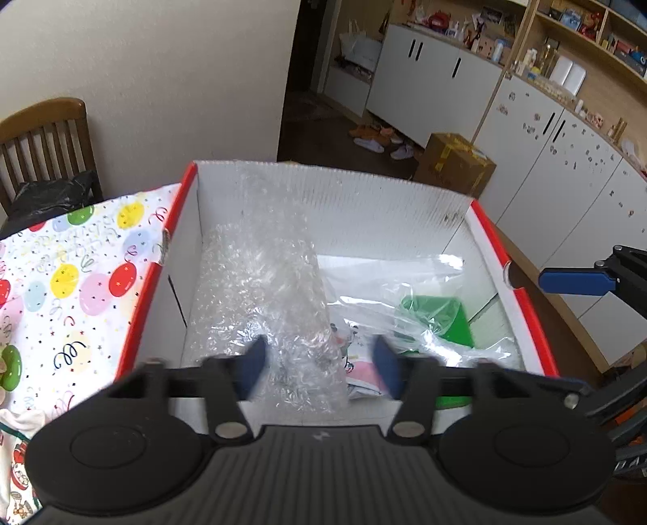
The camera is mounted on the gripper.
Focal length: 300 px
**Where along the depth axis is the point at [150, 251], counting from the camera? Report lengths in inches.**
Roughly 11.3 in.

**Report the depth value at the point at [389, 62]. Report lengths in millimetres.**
Roughly 1823 mm.

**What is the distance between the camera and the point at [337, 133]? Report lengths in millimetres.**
Roughly 2180 mm.

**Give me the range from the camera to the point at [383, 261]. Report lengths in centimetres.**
Roughly 34.1 cm.

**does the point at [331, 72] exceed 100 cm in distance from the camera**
Yes.

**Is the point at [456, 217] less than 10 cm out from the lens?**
No.

